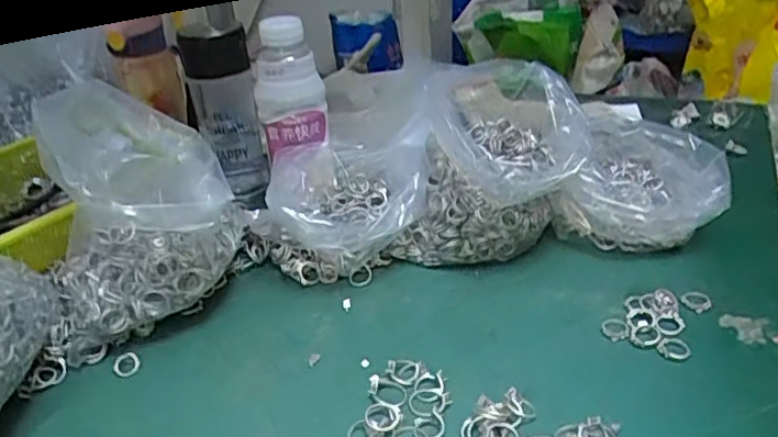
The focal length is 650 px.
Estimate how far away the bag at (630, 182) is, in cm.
60.4
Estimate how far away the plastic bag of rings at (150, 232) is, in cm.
52.4
